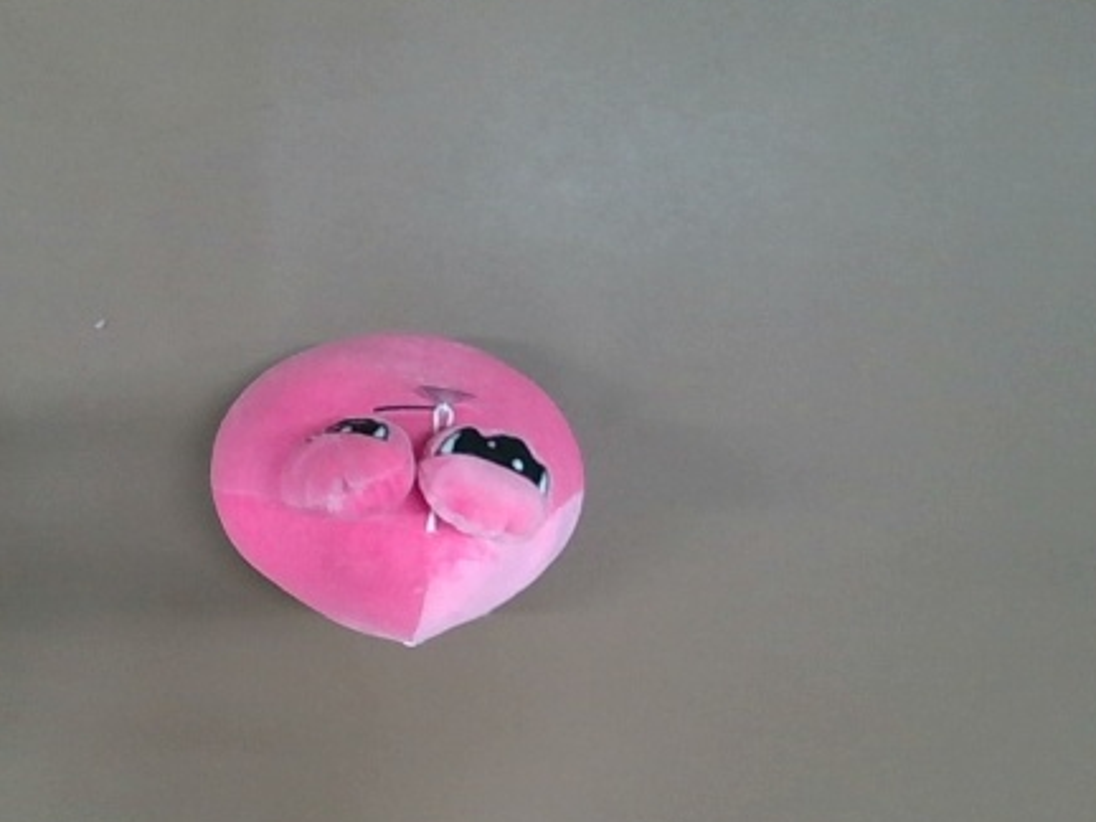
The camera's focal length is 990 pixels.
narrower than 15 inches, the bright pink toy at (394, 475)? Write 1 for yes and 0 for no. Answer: 1
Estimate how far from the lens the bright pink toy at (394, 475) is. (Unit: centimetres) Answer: That's 38.5 centimetres.
